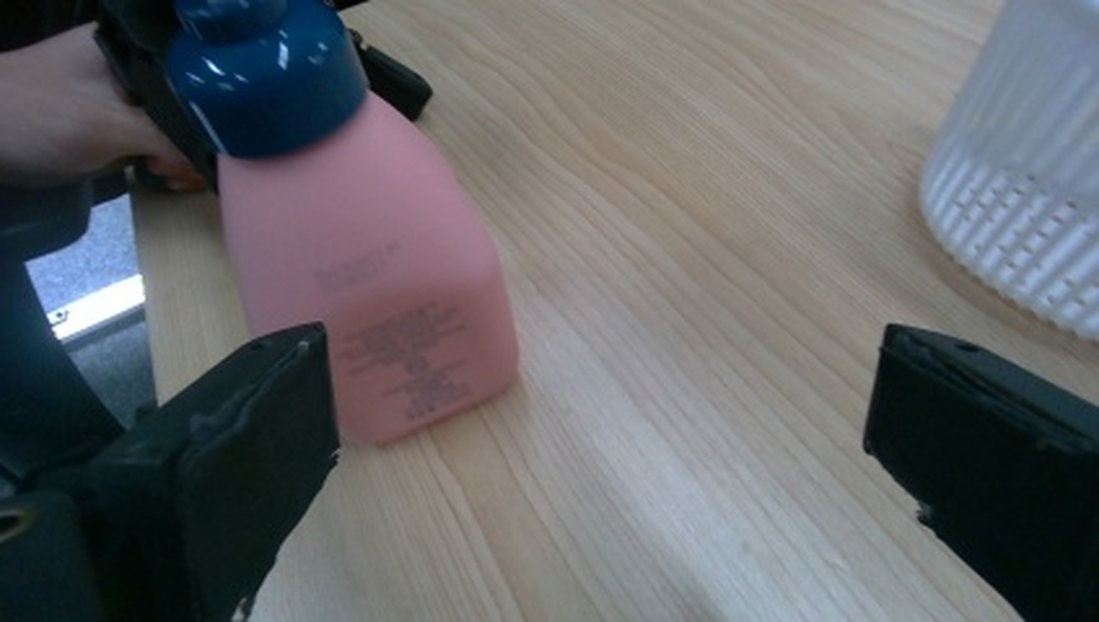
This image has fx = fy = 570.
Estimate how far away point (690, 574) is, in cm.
16.4
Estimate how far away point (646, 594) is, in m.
0.162
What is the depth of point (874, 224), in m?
0.235
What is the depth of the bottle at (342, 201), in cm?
13.7
